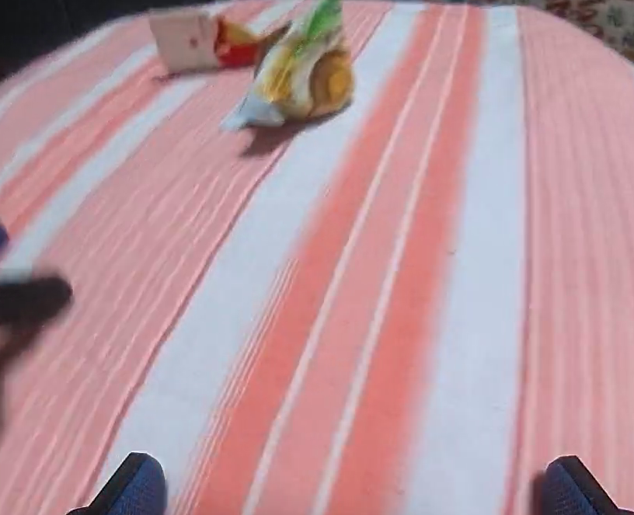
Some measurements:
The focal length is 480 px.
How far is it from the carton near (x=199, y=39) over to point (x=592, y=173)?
~0.240 metres

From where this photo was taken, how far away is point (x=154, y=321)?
~0.151 metres

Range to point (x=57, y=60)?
~0.398 metres

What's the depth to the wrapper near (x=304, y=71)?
~0.213 metres

